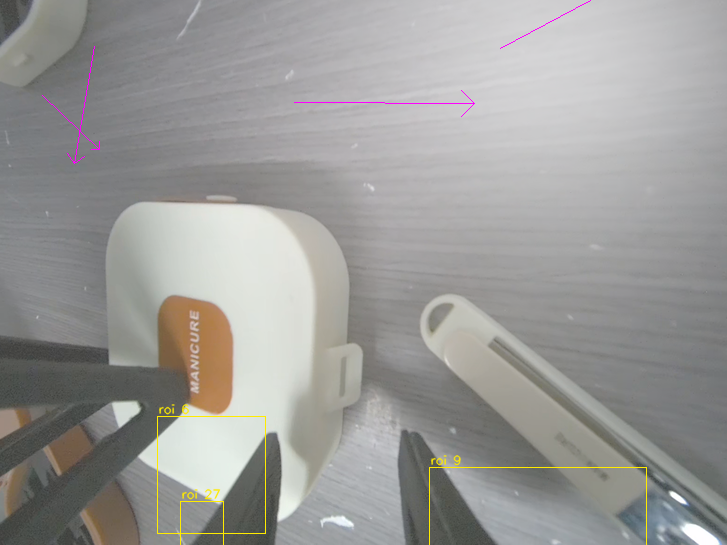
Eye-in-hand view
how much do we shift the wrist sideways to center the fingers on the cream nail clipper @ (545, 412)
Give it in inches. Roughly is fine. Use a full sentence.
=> Centering the tool tip on the cream nail clipper @ (545, 412) calls for a sideways translation of 2 inches right.
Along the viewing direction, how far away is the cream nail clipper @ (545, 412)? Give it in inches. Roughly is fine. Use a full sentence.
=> From the viewpoint of this photo, the cream nail clipper @ (545, 412) is 3 inches away.
